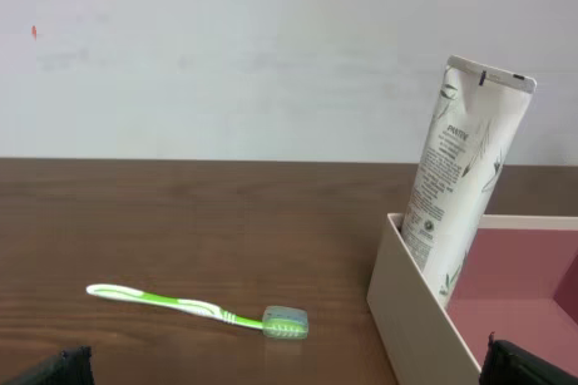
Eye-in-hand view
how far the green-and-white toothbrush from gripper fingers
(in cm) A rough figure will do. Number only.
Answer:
23
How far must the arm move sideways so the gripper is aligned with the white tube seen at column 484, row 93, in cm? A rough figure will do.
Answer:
right by 12
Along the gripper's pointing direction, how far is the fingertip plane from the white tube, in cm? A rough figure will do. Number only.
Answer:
18
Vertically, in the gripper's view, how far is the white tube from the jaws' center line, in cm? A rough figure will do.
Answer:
up by 3
